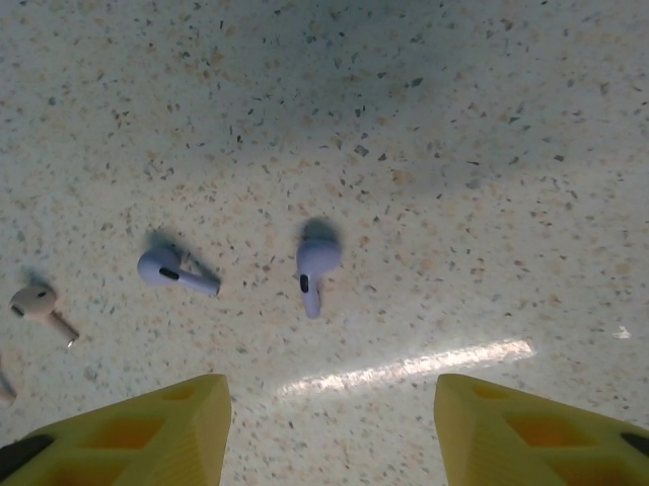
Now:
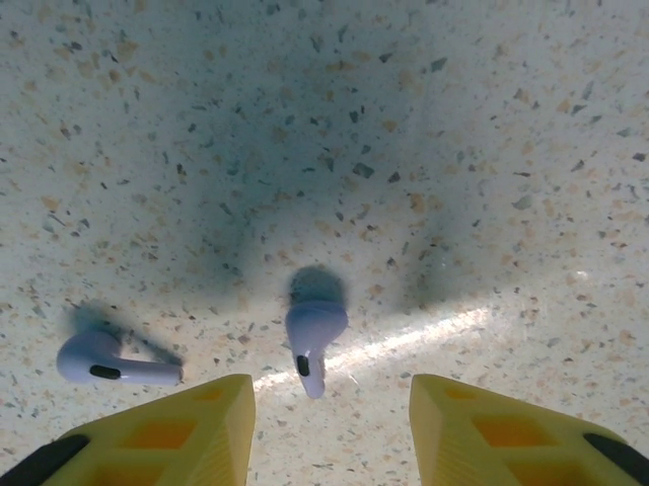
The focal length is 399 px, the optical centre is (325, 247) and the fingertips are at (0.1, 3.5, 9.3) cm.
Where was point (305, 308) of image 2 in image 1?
[311, 243]
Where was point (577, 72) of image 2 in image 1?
[512, 94]
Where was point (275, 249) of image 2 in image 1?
[295, 202]
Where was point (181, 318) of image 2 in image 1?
[224, 247]
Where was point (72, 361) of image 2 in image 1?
[148, 264]
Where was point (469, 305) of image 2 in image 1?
[432, 259]
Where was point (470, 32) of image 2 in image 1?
[438, 62]
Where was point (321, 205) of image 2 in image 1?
[331, 172]
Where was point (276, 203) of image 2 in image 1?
[300, 167]
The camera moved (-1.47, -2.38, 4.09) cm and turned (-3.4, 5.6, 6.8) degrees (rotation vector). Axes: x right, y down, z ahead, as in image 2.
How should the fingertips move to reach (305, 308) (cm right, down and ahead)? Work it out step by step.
Match in image 1: (311, 243)
Lens distortion: small
With the camera's turn undone = (311, 243) rotated by (3.4, -5.6, -6.8) degrees = (270, 223)
Shift in y = 223 − 308 = -85 px
Pixels from centre = 223 − 247 = -24 px
Depth = (focal length × move down − pixels from centre × move ahead) / shift = (399 × (-2.38) − (-24) × 4.09) / (-85) = (-949.62 − (-98.16)) / (-85) = -851.46 / (-85) = 10.0 cm
Right of the camera = (x − centre x) × depth / focal length = (305 − 325) × 10.0 / 399 = -0.5 cm
Down from the camera = (y − centre y) × depth / focal length = (308 − 247) × 10.0 / 399 = 1.5 cm
Offset = (right, down, depth) − fingertips = (-0.5, 1.5, 10.0) − (0.1, 3.5, 9.3) = (-0.6, -2.0, 0.7) cm
Would closing now pinch that exact spot? maybe
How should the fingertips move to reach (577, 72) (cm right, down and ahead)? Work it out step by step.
Match in image 1: (512, 94)
Lens distortion: small
With the camera's turn undone = (512, 94) rotated by (3.4, -5.6, -6.8) degrees = (450, 54)
Shift in x = 450 − 577 = -127 px
Pixels from centre = 450 − 325 = 125 px
Depth = (focal length × move right − pixels from centre × move ahead) / shift = (399 × (-1.47) − 125 × 4.09) / (-127) = (-586.53 − 511.25) / (-127) = -1097.78 / (-127) = 8.6 cm
Right of the camera = (x − centre x) × depth / focal length = (577 − 325) × 8.6 / 399 = 5.4 cm
Down from the camera = (y − centre y) × depth / focal length = (72 − 247) × 8.6 / 399 = -3.8 cm
Offset = (right, down, depth) − fingertips = (5.4, -3.8, 8.6) − (0.1, 3.5, 9.3) = (5.3, -7.3, -0.7) cm
Would closing now pinch that exact spot? no
